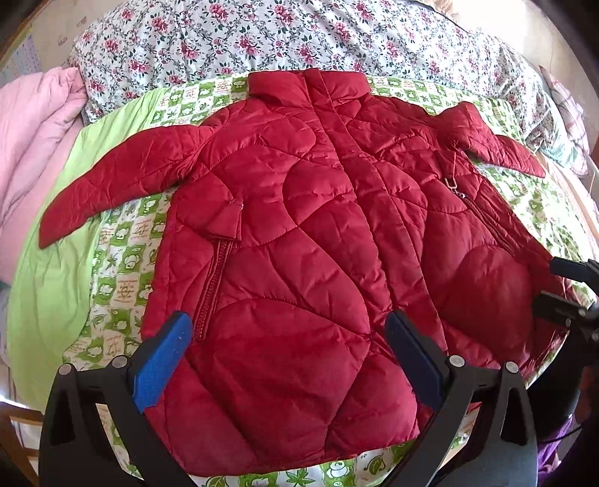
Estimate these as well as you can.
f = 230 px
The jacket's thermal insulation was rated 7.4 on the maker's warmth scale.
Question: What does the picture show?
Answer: A red quilted jacket is spread out on a green-and-white patterned sheet, with black gripper fingers in front of it.

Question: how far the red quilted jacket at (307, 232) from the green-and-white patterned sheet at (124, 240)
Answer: 26.9 centimeters

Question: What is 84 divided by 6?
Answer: 84 divided by 6 is 14.

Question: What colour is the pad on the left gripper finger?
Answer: Bright blue

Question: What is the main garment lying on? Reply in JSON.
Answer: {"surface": "green-and-white patterned sheet"}

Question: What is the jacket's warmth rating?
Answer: The jacket's warmth rating is 7.4.

